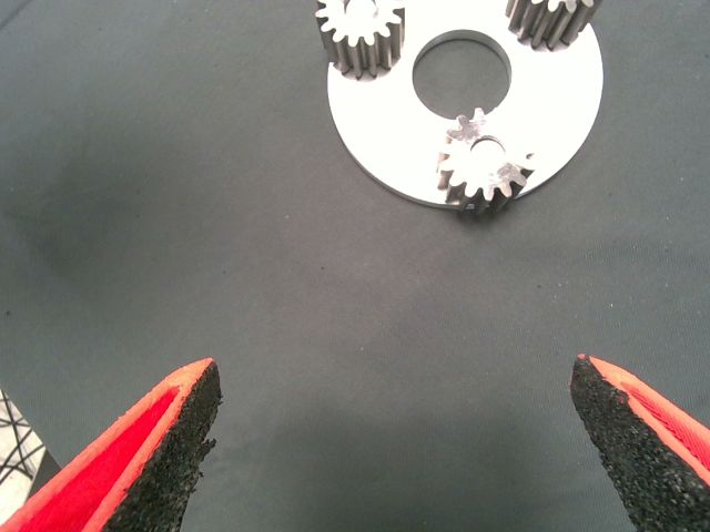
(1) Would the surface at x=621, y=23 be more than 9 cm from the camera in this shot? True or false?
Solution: True
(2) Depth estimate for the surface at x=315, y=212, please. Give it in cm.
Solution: 22.1
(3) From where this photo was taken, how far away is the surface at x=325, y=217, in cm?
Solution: 22.0
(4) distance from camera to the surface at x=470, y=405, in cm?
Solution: 20.2
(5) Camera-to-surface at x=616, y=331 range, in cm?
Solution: 20.0
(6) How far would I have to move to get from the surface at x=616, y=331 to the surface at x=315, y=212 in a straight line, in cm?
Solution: 15.7
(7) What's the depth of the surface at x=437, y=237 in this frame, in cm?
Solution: 21.3
